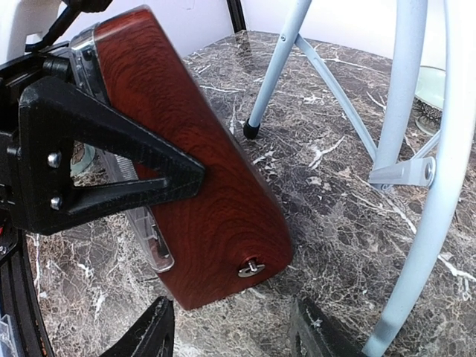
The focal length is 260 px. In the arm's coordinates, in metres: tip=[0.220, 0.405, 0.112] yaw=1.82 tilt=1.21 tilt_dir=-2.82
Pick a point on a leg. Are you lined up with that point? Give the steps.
Leg: at (294, 20)
Spot straight below the gripper: (258, 339)
Error right in the image ≈ 0.061 m
Error up in the image ≈ 0.172 m
Image right, in the arm's axes = (cos(yaw), sin(yaw)) = (cos(1.82), sin(1.82)) = (-0.247, 0.969)
Image up, in the arm's axes = (-sin(yaw), cos(yaw)) = (-0.969, -0.247)
Move = error right * image right + error up * image up = 0.061 * (-0.247, 0.969) + 0.172 * (-0.969, -0.247) = (-0.182, 0.017) m
New position = tip + move = (0.220, 0.405) + (-0.182, 0.017) = (0.038, 0.422) m
Length of the move = sqrt((-0.182)^2 + 0.017^2) = 0.183 m
Lined up (within 0.02 m)? 0.183 >= 0.02, so no
